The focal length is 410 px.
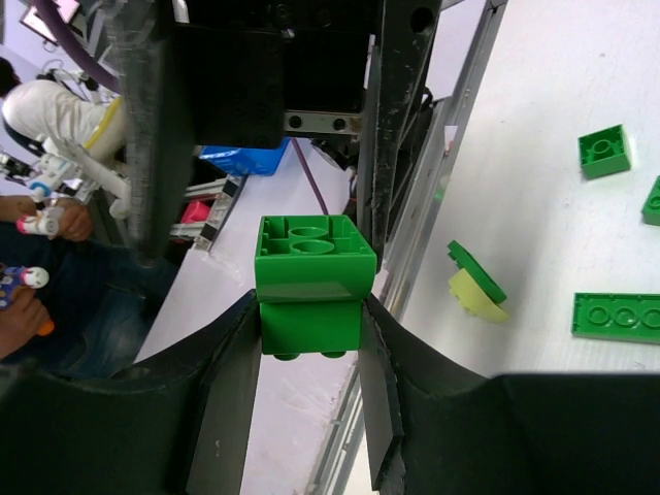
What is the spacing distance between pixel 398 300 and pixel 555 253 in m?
0.161

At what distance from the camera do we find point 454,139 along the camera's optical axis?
488 mm

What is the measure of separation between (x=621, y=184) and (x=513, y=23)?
0.975 ft

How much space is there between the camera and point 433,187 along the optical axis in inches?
18.80

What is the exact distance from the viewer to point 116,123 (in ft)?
5.649

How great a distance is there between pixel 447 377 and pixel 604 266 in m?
0.304

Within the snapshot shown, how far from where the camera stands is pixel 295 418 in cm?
46.0

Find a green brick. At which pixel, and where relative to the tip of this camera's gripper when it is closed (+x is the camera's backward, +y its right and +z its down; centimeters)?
(309,270), offset (3.4, 0.0, -1.2)

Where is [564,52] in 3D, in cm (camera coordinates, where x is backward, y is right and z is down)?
(-42.8, 25.1, -21.6)

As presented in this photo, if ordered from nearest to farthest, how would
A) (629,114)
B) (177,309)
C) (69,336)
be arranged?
(629,114)
(177,309)
(69,336)

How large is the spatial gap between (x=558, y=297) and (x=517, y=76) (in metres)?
0.277

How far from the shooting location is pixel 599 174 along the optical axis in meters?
0.338

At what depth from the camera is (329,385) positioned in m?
0.446

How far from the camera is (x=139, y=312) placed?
1.034 m

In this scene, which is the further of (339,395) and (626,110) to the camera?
(339,395)

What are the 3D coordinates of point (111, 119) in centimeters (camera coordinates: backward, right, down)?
(-171.3, -93.6, -57.6)

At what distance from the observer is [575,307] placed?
30.0 cm

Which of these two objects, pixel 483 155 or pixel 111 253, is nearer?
pixel 483 155
